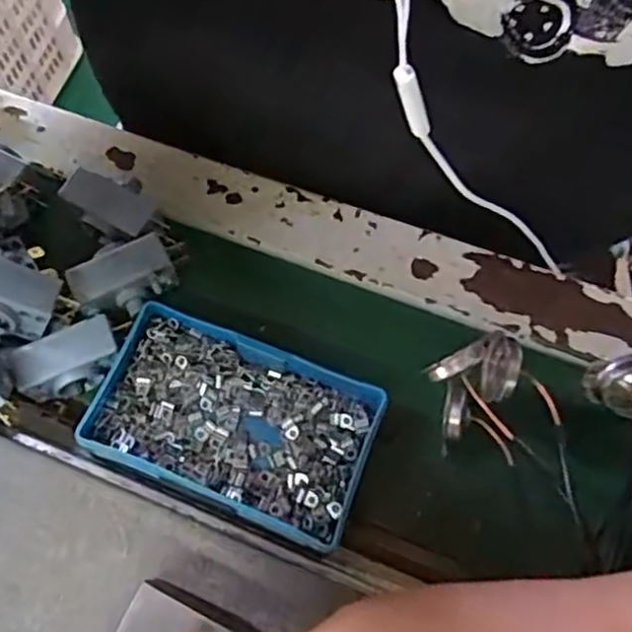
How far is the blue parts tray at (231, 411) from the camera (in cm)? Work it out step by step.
Edge pixels: (104, 377), (361, 479)
Physical size: about 11.9 cm
Apparent size = sqrt((361 - 104)^2 + (479 - 377)^2) = 277 px
Focal length: about 690 px
Distance = focal length * physical size / apparent size = 690 * 11.9 / 277 = 29.6 cm
